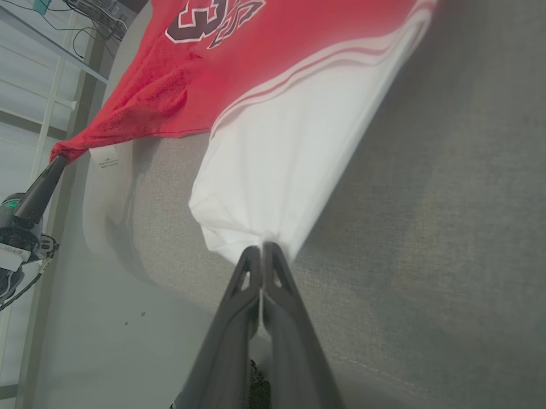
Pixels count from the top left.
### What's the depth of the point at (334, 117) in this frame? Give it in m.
0.142 metres

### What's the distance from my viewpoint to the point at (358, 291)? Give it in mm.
154 millimetres

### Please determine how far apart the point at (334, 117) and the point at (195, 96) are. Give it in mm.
174 millimetres

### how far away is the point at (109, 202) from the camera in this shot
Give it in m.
0.407 metres

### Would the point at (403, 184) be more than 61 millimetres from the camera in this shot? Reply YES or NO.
YES

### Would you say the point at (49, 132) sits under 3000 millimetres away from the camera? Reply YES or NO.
YES

